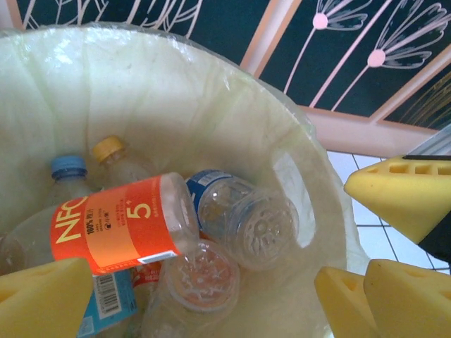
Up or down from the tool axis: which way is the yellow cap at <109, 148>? Down
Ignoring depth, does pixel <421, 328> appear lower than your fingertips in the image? Yes
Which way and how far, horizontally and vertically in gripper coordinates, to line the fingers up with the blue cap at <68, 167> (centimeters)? Left: 15.7 cm, down: 4.6 cm
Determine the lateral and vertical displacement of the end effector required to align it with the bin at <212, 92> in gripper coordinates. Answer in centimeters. Left: 1.4 cm, up: 2.1 cm
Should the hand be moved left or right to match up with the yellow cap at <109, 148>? Left
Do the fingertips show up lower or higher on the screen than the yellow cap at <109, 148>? Lower
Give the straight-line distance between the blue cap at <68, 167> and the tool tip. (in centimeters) 24.0 cm
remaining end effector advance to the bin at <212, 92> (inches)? 7.8 in
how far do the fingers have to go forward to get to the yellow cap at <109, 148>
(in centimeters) 20.5 cm
